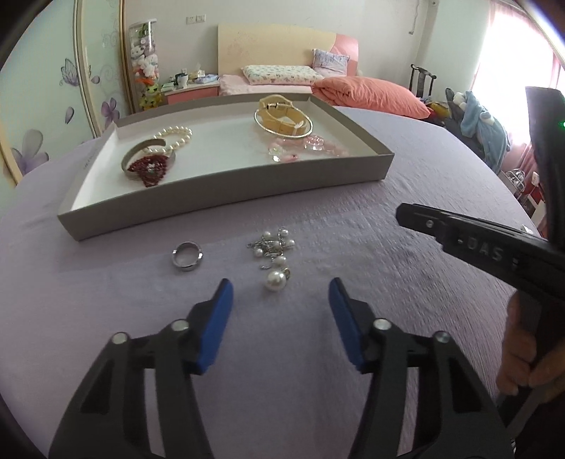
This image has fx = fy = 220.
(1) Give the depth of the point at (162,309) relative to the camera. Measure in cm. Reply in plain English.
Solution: About 11.4 centimeters.
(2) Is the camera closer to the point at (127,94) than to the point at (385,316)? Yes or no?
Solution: No.
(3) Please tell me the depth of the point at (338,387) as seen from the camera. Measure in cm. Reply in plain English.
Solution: The depth is 9.5 centimeters.
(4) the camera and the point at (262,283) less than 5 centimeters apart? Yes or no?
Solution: No.
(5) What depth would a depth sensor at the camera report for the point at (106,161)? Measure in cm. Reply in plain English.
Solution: 20.4 centimeters.
